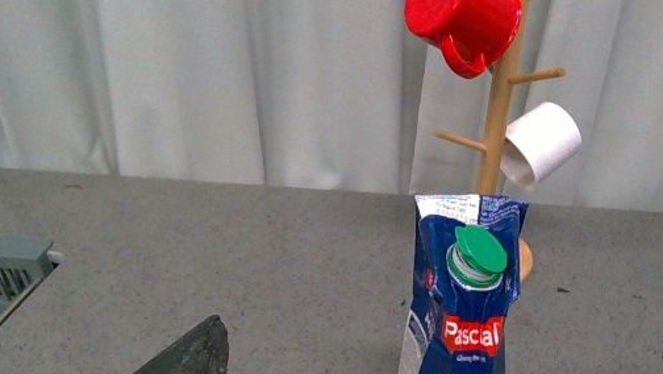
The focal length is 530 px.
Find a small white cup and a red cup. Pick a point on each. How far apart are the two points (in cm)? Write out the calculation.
Small white cup: at (543, 138), depth: about 51.2 cm
Red cup: at (462, 11), depth: about 39.2 cm
Difference in the image plane: about 12.0 cm
Depth difference = 51.2 - 39.2 = 12.0 cm
Total distance = sqrt(difference in the image plane^2 + depth difference^2) = sqrt(12.0^2 + 12.0^2) = 17.0 cm
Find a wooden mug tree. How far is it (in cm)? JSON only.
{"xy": [505, 67], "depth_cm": 46.8}
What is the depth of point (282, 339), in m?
0.480
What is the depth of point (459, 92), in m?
0.619
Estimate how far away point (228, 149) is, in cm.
69.5
